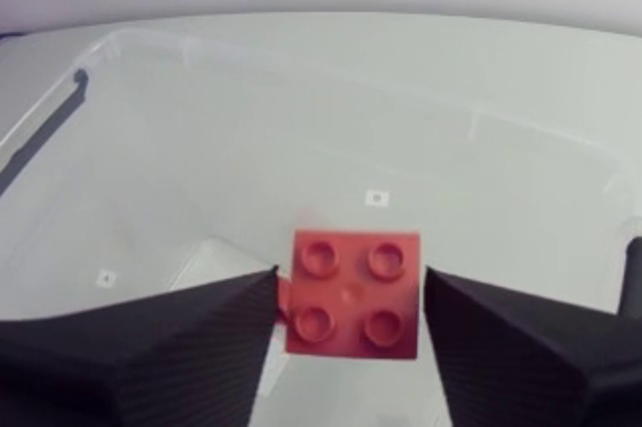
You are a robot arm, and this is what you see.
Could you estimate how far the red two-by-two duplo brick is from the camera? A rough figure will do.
around 5 inches
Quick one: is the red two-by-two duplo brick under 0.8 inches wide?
no
